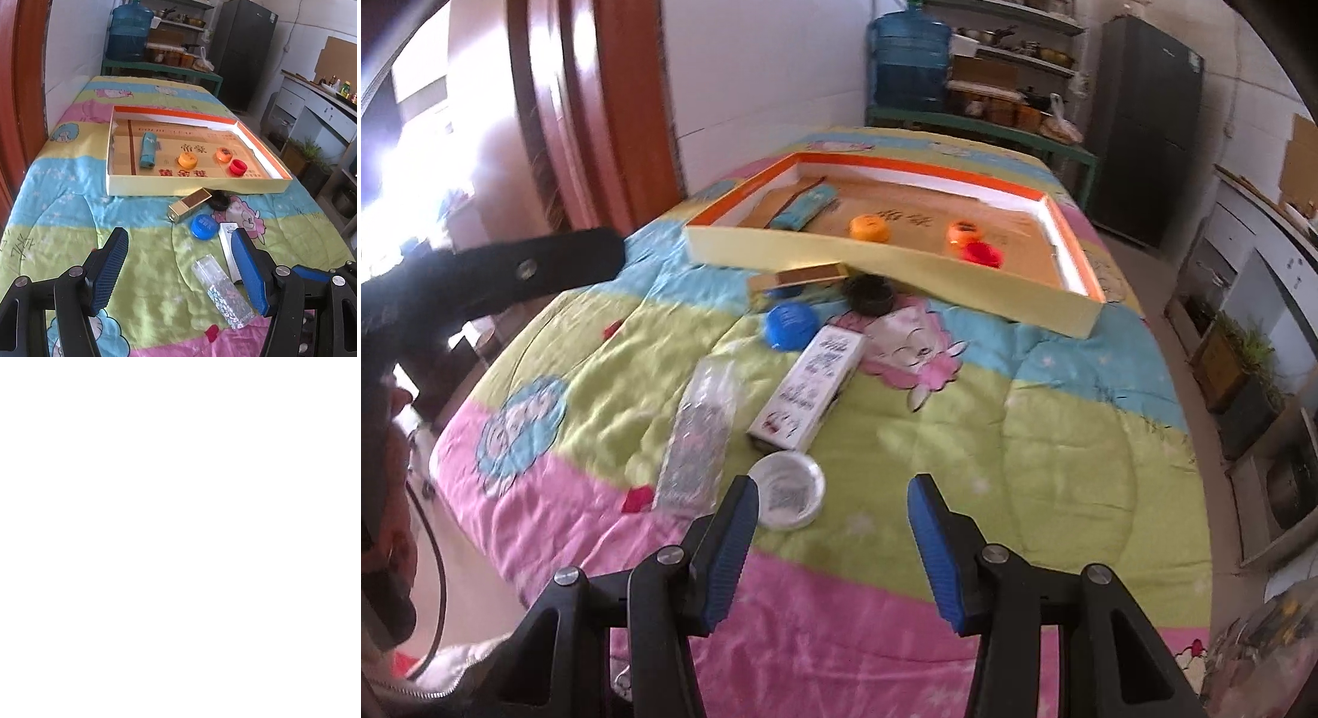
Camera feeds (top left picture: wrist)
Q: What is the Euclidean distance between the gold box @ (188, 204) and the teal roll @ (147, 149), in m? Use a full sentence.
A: The segment joining the gold box @ (188, 204) and the teal roll @ (147, 149) has a length of 0.120 meters.
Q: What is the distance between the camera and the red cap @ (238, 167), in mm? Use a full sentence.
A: In camera coordinates, the red cap @ (238, 167) has a depth of 352 millimeters.
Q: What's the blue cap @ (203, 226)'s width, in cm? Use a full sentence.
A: The real-world width of the blue cap @ (203, 226) is close to 3.2 centimeters.
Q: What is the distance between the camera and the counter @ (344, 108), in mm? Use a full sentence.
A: In camera coordinates, the counter @ (344, 108) has a depth of 880 millimeters.
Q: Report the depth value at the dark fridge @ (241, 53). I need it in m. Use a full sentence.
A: The dark fridge @ (241, 53) sits 1.926 meters from the camera.
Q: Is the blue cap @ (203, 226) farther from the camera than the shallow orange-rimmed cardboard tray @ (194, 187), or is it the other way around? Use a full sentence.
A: In terms of distance to the camera, between the blue cap @ (203, 226) and the shallow orange-rimmed cardboard tray @ (194, 187) the larger belongs to the shallow orange-rimmed cardboard tray.
